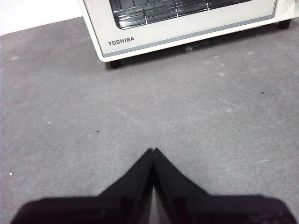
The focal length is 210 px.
Prompt: Let me know the depth of the oven seen at (186, 23).
Response: 34.5 cm.

Prompt: For the log: distance between the oven seen at (186, 23) and the surface at (44, 190)?
Response: The distance is about 30.8 cm.

Prompt: how far the surface at (266, 180) from the surface at (183, 49)
Response: About 28.2 cm apart.

Prompt: Compare the depth of the surface at (283, 13) and the surface at (238, 205). Which is farther?
Response: The surface at (283, 13) lies farther out.

Prompt: Depth reading at the surface at (266, 180)?
Response: About 19.2 cm.

